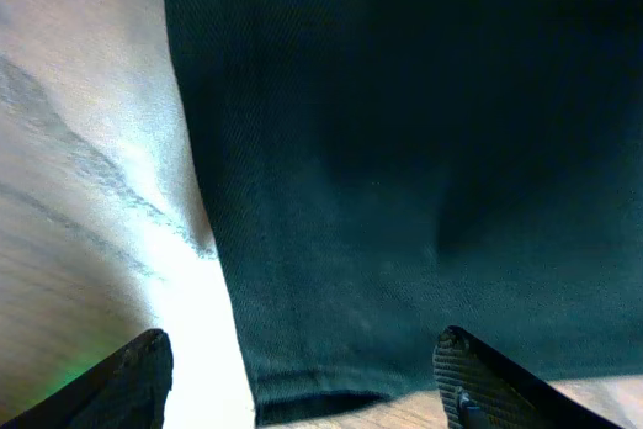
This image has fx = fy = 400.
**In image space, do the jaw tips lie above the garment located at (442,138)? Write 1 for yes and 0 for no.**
0.

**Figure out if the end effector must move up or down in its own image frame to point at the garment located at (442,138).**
The answer is up.

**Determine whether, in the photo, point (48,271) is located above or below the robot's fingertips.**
In the photo, point (48,271) is above the robot's fingertips.

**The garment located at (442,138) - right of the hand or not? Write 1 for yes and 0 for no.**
1

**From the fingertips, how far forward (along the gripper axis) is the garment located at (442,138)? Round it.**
Approx. 1 inch.

